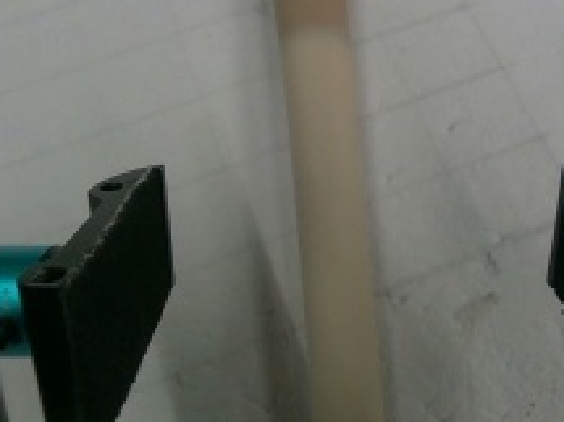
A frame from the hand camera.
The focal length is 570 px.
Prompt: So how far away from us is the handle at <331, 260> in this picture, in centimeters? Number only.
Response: 12.2

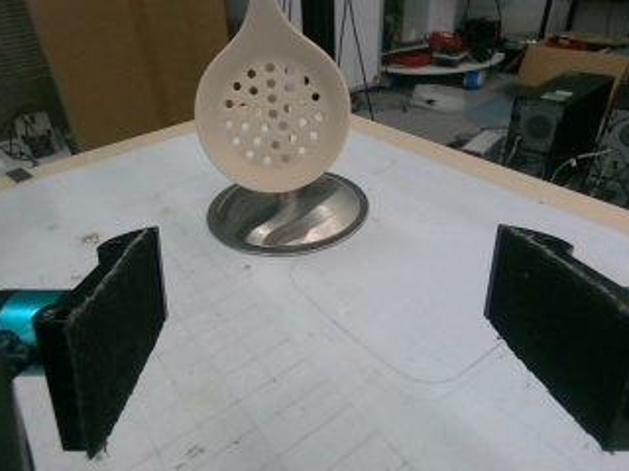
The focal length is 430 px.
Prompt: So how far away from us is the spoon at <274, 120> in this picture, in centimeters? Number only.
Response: 28.7

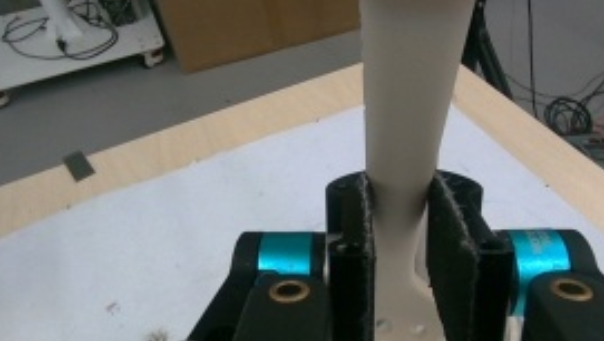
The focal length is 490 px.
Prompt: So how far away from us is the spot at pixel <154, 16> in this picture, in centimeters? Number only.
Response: 219.7

